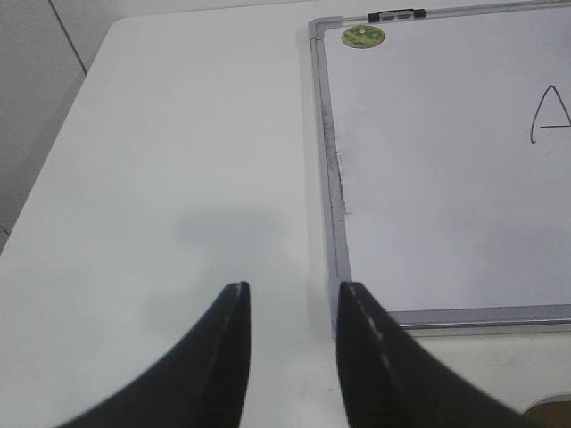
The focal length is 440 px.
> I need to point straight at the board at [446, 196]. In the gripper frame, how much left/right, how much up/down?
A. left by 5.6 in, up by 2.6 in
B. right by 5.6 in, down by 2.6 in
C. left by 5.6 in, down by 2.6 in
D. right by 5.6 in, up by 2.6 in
B
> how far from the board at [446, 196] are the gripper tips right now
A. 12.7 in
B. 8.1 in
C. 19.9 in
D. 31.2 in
A
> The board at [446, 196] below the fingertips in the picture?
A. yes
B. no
B
